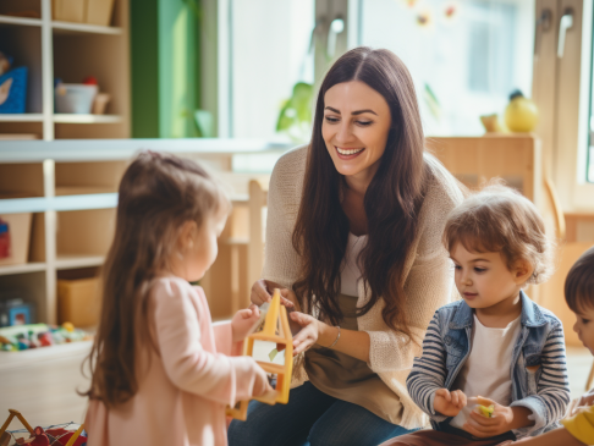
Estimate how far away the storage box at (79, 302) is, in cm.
375.4
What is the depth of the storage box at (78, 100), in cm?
380.1
